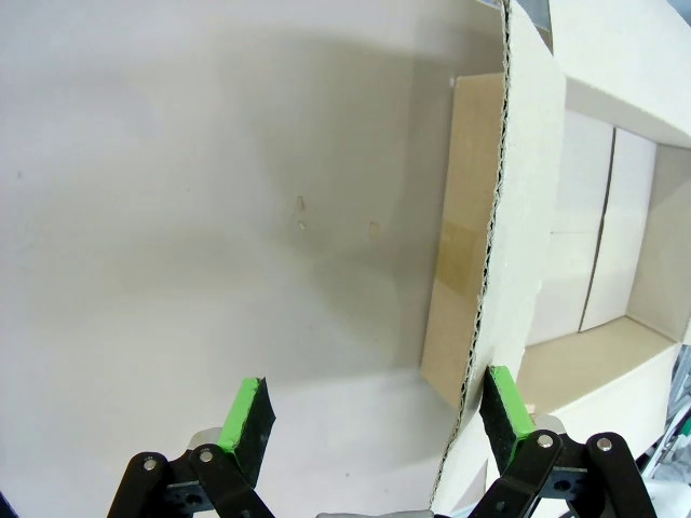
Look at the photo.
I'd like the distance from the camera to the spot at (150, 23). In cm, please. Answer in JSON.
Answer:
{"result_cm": 18.2}
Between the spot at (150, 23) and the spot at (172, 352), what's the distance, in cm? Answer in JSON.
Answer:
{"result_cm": 21.8}
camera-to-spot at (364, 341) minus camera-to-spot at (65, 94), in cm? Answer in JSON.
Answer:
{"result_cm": 12.7}
